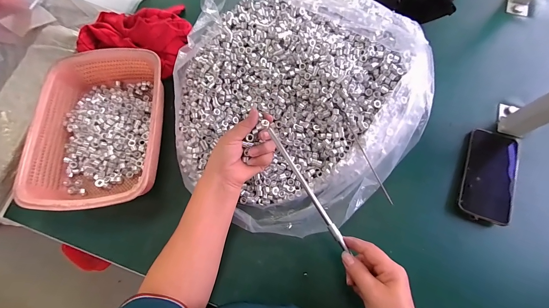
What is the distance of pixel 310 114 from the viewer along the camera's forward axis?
464mm

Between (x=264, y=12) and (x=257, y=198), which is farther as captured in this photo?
(x=264, y=12)

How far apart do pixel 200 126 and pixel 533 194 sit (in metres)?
0.619

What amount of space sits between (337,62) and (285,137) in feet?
0.541

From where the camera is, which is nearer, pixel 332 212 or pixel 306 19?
pixel 332 212

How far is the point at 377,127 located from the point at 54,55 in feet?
2.146

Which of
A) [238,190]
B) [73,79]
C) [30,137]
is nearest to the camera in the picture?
[238,190]

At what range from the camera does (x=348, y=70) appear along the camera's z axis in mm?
463

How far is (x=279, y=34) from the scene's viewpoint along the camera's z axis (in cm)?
47.5

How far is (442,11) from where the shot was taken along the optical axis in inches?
20.00

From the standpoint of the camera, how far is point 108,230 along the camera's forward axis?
1.571 ft

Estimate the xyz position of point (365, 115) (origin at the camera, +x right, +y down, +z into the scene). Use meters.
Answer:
(0.155, -0.065, 0.443)

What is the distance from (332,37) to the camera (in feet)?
1.617

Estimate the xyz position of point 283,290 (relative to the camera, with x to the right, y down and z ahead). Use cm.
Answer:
(1.5, 22.6, 42.9)

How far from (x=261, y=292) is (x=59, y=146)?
1.479ft

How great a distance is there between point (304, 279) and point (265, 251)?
0.079 meters

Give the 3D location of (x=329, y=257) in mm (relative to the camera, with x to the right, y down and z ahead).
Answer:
(91, 172, 433)

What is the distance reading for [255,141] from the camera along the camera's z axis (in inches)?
15.75

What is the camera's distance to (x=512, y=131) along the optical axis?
0.453 m

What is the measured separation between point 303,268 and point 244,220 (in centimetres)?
12.9

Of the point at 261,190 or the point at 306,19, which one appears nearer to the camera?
the point at 261,190

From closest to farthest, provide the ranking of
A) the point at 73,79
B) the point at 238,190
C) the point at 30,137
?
the point at 238,190
the point at 30,137
the point at 73,79

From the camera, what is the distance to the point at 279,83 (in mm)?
482
